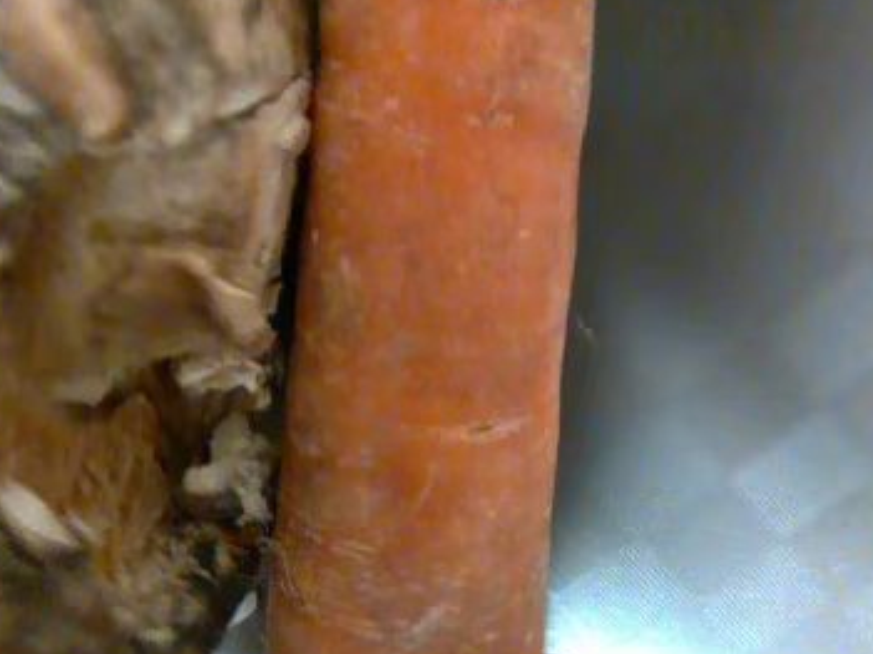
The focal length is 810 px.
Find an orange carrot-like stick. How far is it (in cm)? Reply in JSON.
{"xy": [453, 83], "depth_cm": 6.3}
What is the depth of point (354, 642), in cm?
7.2
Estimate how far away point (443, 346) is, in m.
0.067
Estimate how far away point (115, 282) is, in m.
0.067
